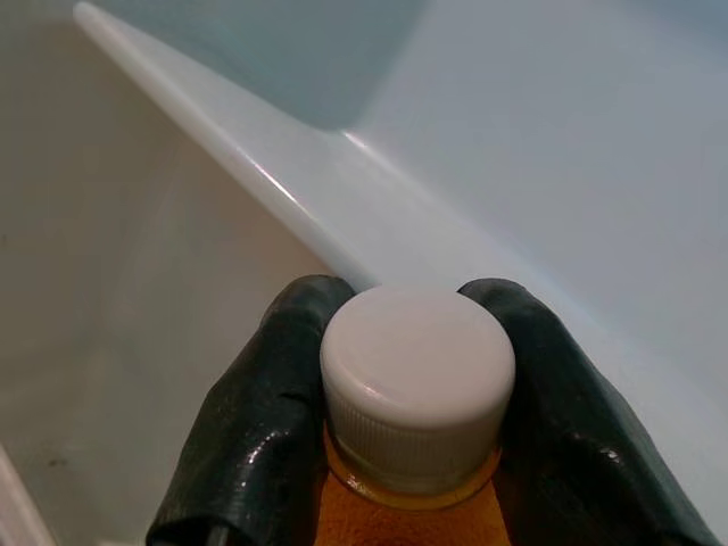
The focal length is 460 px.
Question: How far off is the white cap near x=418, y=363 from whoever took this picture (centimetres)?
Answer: I'd say 6.4 cm.

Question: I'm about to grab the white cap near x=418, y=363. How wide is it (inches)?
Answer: Best guess: 1.0 in.

